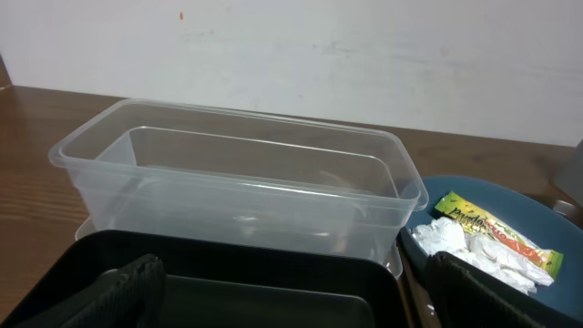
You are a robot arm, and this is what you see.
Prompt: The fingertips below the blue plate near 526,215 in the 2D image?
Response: Yes

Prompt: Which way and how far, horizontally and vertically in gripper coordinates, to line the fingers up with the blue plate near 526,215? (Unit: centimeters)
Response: Right by 27.8 cm, down by 13.6 cm

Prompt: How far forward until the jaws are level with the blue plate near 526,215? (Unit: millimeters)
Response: 217 mm

